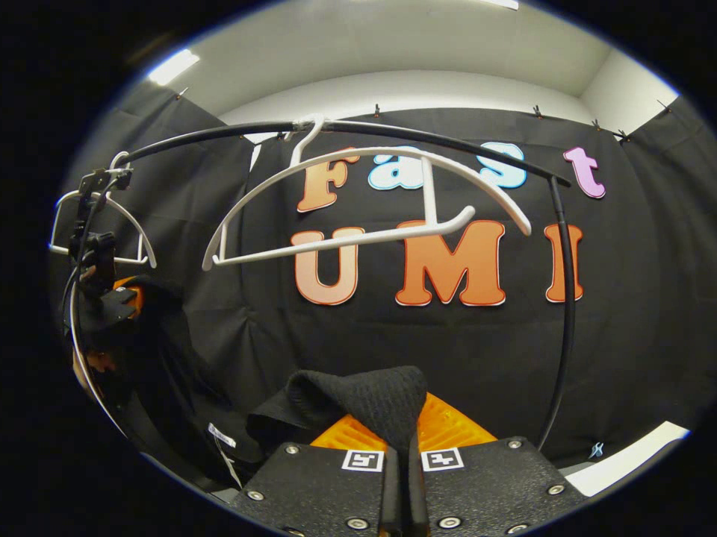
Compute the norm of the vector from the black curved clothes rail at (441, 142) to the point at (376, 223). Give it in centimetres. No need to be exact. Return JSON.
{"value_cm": 57}
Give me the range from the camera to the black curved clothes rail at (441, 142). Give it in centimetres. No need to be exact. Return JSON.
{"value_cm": 27}
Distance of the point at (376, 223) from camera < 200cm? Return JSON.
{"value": true}
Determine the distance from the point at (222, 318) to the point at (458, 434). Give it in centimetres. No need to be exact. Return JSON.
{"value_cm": 100}
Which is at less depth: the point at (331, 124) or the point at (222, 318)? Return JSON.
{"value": "point at (331, 124)"}
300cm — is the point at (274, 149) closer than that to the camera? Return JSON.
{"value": true}
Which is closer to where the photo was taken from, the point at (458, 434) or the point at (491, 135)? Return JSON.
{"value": "point at (458, 434)"}
